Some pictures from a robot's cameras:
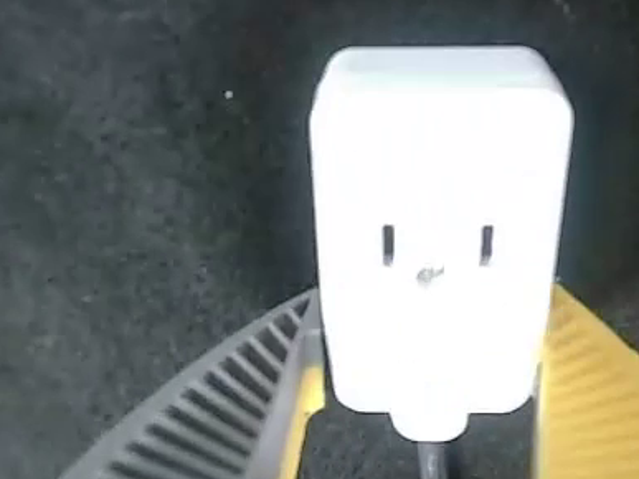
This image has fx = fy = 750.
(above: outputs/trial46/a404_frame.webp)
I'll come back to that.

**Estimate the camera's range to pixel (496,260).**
Approximately 9.6 cm.

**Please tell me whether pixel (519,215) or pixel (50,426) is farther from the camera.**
Pixel (50,426).

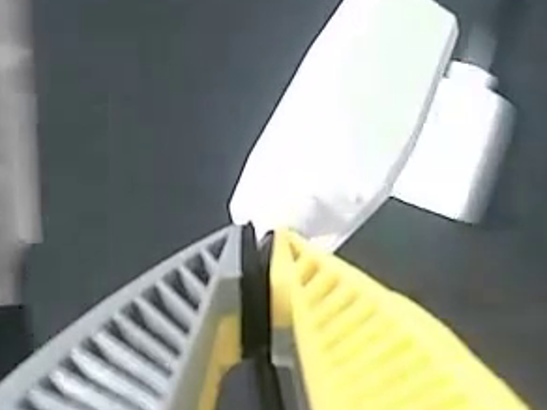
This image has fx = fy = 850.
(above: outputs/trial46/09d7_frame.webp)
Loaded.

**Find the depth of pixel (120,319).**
Approximately 10.4 cm.

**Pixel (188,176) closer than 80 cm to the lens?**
Yes.

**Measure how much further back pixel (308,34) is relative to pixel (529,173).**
Approximately 6.4 cm.

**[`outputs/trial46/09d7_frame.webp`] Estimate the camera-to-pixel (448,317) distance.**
Approximately 34.0 cm.

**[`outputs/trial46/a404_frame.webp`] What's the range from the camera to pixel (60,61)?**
Approximately 10.3 cm.

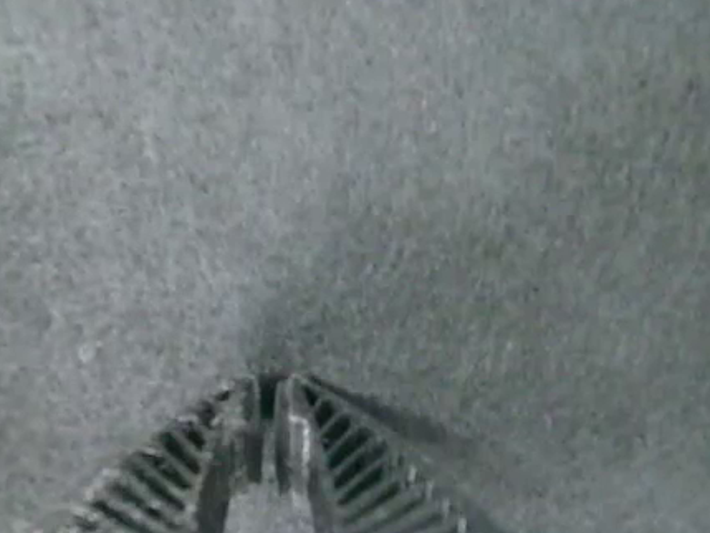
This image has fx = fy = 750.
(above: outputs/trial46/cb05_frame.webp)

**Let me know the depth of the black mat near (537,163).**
Approximately 11.4 cm.

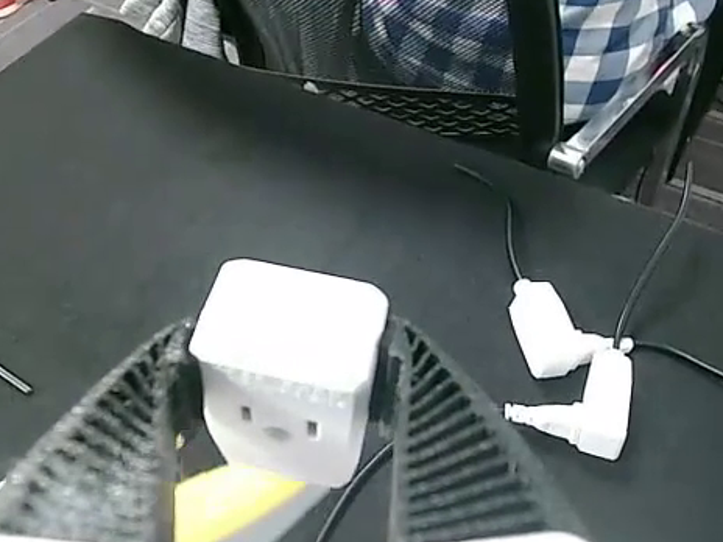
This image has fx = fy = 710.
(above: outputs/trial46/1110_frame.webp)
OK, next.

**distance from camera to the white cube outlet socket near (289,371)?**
Approximately 11.4 cm.

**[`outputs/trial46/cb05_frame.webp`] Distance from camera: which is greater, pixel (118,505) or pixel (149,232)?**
Pixel (149,232).

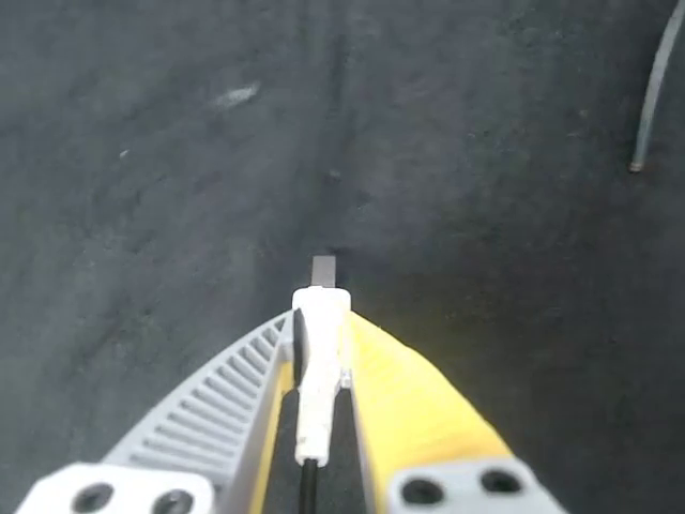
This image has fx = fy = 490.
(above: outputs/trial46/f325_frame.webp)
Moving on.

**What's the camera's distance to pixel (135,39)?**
Approximately 13.0 cm.

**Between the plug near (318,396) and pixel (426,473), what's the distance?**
Approximately 5.2 cm.

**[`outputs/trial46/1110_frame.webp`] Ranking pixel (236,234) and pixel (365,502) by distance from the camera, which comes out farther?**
Pixel (236,234).

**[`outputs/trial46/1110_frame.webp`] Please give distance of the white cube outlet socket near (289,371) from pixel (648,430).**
Approximately 32.0 cm.

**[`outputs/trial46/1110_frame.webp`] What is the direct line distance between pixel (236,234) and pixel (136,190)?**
Approximately 9.4 cm.

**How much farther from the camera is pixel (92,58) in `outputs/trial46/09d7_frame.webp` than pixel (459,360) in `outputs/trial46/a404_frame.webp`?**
36.6 cm.

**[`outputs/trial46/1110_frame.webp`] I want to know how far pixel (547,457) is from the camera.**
Approximately 38.1 cm.

